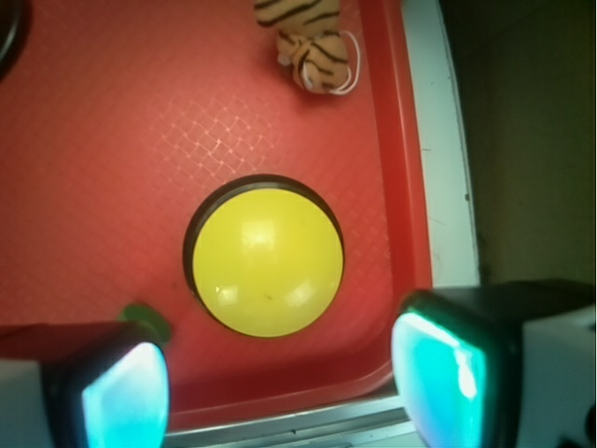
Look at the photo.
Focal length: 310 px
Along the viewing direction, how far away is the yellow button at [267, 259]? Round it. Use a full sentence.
In camera coordinates, the yellow button at [267, 259] has a depth of 0.14 meters.

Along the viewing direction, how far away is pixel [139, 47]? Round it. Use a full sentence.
In camera coordinates, pixel [139, 47] has a depth of 0.16 meters.

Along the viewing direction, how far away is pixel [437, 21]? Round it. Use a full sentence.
In camera coordinates, pixel [437, 21] has a depth of 0.19 meters.

